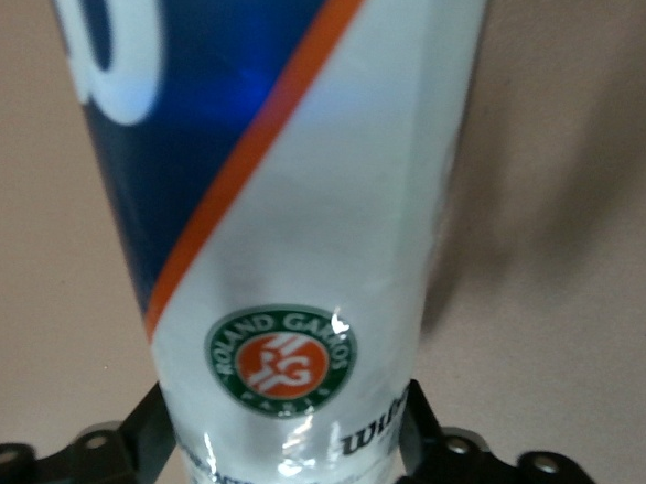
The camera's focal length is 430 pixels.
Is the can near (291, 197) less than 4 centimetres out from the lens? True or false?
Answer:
false
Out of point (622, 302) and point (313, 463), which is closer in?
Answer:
Point (313, 463) is in front.
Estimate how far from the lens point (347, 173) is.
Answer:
7.4 centimetres or so.
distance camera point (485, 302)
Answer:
I'd estimate 14.9 centimetres.
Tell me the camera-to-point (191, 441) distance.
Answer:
Approximately 11.4 centimetres.
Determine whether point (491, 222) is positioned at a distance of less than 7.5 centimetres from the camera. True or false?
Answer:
false
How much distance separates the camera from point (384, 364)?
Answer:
About 10.6 centimetres.
